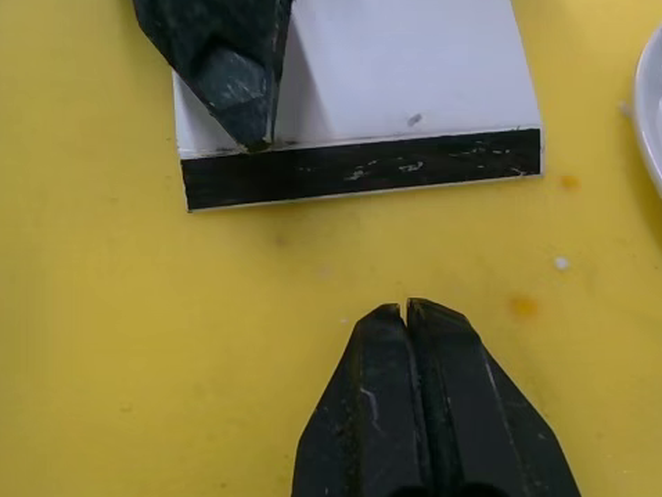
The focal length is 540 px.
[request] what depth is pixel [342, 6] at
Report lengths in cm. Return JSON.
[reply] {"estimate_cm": 13.2}
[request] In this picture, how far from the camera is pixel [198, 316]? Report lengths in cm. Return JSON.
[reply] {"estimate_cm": 11.6}
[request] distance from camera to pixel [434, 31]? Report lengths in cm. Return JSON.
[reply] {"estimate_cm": 13.4}
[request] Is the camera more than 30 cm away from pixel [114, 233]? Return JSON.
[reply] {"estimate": false}
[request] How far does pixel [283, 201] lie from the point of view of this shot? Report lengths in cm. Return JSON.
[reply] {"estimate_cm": 12.5}
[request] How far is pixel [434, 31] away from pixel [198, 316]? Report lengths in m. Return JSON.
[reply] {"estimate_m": 0.088}
